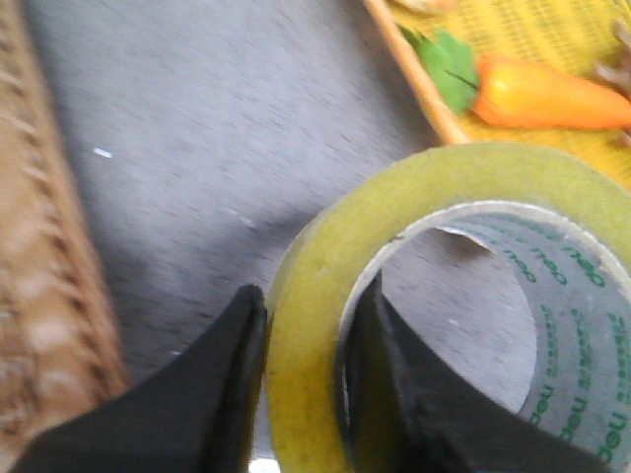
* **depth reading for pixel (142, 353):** 23.4 cm
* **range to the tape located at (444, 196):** 11.1 cm
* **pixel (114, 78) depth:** 27.9 cm
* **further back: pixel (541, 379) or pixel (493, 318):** Pixel (493, 318)
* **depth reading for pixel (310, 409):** 10.5 cm
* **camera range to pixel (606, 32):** 38.9 cm
